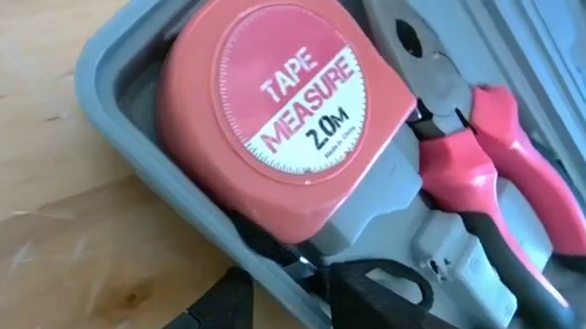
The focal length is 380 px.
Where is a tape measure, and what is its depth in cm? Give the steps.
Location: (286, 104)
Edges: (183, 30), (368, 169)
Size in pixels = sqrt((368 - 183)^2 + (169 - 30)^2) = 231 px
Physical size ≈ 5.0 cm
Depth = focal length * physical size / size in pixels = 380 * 5.0 / 231 = 8.2 cm
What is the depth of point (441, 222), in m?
0.113
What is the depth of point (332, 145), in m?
0.084
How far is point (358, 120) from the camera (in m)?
0.086
